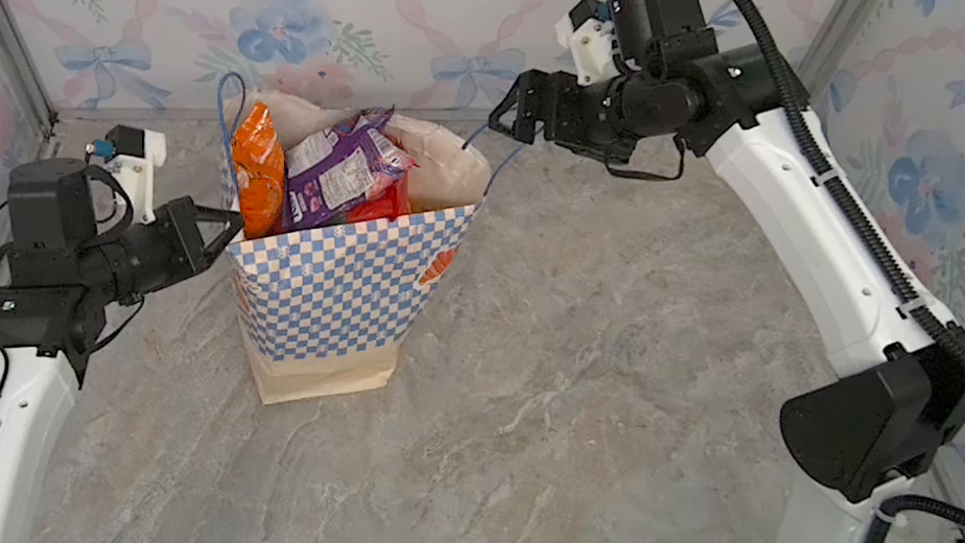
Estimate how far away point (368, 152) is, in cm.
81.6
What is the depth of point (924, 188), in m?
0.971
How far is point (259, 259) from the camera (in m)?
0.750
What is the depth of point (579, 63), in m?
0.723
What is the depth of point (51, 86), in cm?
121.7
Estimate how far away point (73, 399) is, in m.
0.536
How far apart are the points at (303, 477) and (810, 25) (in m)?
0.950
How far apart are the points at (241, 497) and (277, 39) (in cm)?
63.9
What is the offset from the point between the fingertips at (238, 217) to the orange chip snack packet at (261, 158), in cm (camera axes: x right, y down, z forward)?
1.1, -6.2, 7.8
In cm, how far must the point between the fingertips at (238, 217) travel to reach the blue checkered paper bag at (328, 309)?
13.8
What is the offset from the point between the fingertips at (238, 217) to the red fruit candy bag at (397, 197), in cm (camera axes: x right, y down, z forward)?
15.6, -1.9, 3.8
